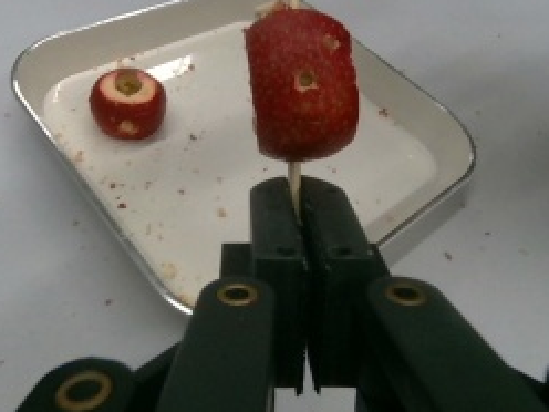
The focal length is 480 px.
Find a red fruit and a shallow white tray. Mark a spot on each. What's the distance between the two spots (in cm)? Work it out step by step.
Red fruit: pixel (127, 94), depth ≈ 18.8 cm
Shallow white tray: pixel (167, 184), depth ≈ 18.1 cm
Difference in the image plane ≈ 3.9 cm
Depth difference = 18.8 − 18.1 = 0.7 cm
Total distance = √(difference in the image plane² + depth difference²) = √(3.9² + 0.7²) = 4.0 cm
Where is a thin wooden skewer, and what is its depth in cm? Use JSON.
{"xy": [297, 184], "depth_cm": 9.5}
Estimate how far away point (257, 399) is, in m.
0.051
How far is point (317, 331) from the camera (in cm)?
7.8
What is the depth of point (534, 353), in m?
0.165
